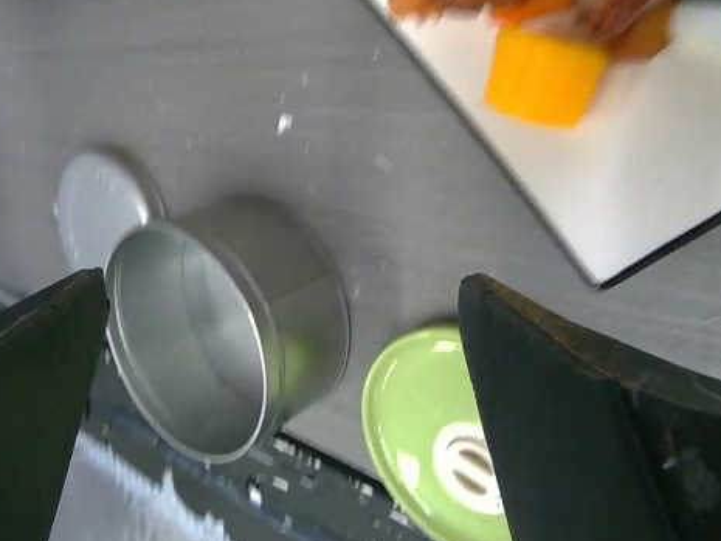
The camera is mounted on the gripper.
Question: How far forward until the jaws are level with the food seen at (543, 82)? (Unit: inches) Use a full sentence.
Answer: Looking down the gripper's axis, the fingertips are behind the food seen at (543, 82) by 2.9 inches.

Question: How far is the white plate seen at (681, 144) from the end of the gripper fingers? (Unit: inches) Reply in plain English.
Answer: Distance from the fingertips to the white plate seen at (681, 144): 5.5 inches.

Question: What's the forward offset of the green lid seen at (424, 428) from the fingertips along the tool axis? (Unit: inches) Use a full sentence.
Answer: The axial distance from the jaws to the green lid seen at (424, 428) is 1.0 inches.

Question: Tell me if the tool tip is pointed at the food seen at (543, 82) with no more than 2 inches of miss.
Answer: No.

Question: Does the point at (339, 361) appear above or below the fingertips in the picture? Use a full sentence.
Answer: In the picture, the point at (339, 361) is below the fingertips.

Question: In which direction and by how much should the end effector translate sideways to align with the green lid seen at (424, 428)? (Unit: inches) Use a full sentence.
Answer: Laterally, the green lid seen at (424, 428) lies away from the gripper tips by 2.6 inches right.

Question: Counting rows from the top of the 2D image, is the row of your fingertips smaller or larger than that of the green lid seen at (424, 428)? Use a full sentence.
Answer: The row number is smaller for the fingertips.

